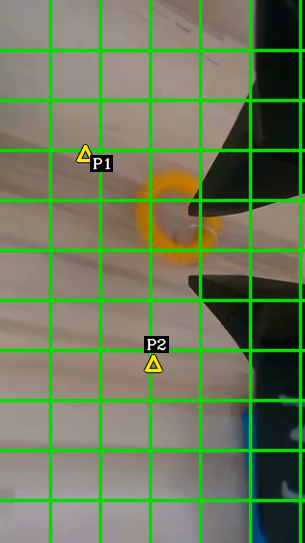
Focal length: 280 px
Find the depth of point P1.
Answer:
around 14.2 centimeters
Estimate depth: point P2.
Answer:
around 15.0 centimeters
